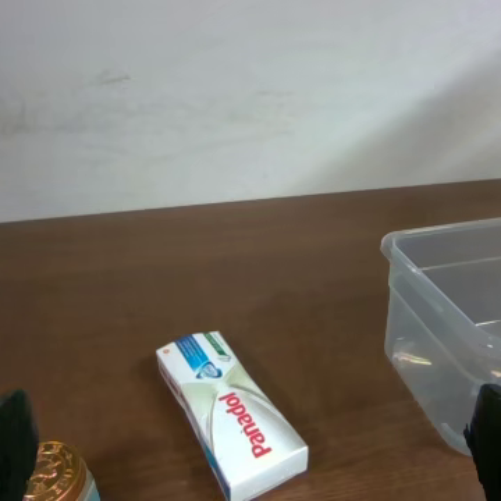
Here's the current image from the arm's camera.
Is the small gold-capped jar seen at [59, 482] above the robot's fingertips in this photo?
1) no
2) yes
1)

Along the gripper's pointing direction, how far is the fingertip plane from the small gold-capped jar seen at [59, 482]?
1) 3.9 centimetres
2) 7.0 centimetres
2)

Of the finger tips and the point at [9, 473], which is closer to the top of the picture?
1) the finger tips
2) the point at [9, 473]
1)

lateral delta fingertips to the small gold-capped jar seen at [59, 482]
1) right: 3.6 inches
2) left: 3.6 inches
2)

